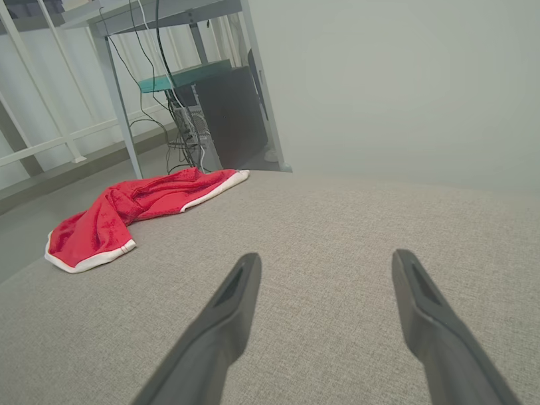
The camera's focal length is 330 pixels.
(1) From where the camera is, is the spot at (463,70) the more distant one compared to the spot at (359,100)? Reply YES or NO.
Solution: NO
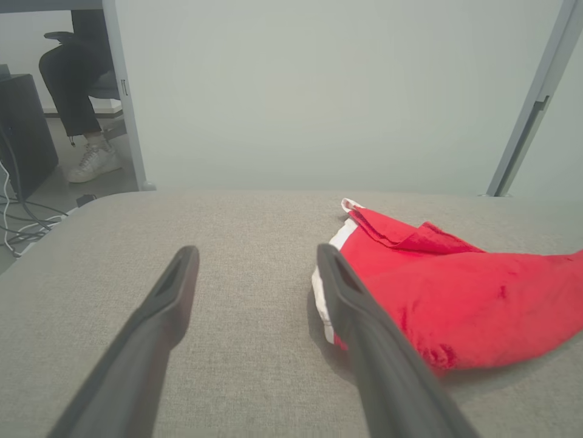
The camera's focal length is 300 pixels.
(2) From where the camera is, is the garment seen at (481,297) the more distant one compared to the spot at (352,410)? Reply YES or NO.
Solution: YES
